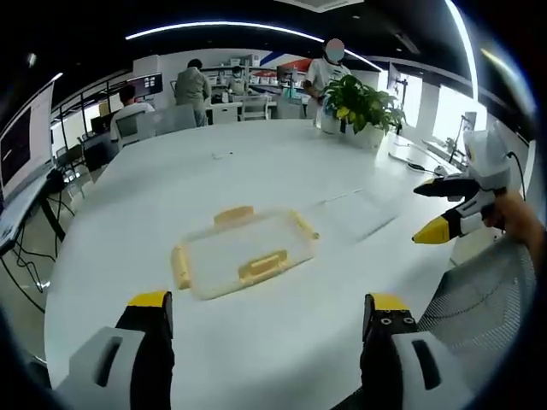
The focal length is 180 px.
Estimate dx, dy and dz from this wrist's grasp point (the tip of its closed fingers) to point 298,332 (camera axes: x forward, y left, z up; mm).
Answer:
(29, -31, -74)

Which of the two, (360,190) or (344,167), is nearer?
(360,190)

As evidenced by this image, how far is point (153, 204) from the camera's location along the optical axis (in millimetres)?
315

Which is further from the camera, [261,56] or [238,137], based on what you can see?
[261,56]

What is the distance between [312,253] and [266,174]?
0.24 metres

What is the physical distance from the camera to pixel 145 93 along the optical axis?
2346mm

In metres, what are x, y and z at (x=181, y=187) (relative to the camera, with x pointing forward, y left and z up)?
(0.369, 0.201, 0.054)

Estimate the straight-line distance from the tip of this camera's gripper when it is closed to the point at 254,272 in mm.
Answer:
74

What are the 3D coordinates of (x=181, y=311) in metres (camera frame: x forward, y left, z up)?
(0.161, 0.100, -0.111)

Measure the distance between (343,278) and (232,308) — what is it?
0.457 ft

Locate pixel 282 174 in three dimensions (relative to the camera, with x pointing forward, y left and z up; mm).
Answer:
(428, -27, 88)

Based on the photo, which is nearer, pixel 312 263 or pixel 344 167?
pixel 312 263

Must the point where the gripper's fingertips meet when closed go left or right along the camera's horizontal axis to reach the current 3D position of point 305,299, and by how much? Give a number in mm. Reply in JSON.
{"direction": "right", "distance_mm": 41}

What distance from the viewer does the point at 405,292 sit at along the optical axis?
0.18 metres

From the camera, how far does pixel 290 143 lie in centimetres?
65.7

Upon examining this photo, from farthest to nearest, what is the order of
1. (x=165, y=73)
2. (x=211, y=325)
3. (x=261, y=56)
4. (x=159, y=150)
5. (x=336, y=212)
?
(x=261, y=56) → (x=165, y=73) → (x=159, y=150) → (x=336, y=212) → (x=211, y=325)

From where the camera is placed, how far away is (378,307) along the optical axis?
3.13 inches

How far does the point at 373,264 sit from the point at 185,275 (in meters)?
0.25

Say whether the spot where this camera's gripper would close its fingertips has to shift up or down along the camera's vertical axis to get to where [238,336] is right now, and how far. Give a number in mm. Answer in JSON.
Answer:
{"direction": "down", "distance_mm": 74}

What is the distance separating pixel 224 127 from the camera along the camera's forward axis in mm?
892

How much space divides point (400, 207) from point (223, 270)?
39.4 centimetres

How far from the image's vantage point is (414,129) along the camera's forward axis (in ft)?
9.52

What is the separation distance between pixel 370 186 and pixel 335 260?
11.03 inches

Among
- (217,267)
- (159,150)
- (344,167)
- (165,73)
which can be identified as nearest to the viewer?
(217,267)

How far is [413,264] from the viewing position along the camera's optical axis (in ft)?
0.71

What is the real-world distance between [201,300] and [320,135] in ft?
2.84

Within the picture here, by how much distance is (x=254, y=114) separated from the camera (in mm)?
2984
